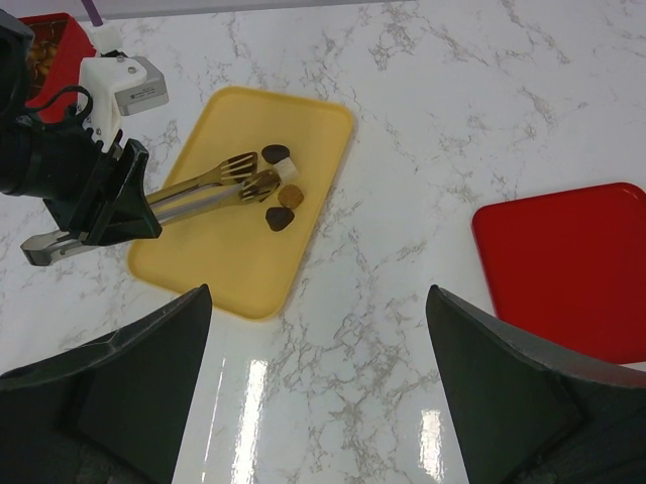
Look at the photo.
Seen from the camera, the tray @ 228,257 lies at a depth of 48 centimeters.
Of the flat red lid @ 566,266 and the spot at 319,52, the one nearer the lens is the flat red lid @ 566,266.
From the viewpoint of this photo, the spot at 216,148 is 55 centimeters away.
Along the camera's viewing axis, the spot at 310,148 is 52 centimeters out.
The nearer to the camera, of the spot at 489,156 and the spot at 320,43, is the spot at 489,156.
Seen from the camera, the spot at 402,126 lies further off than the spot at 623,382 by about 45 centimeters.
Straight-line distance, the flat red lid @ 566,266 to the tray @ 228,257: 38 centimeters.
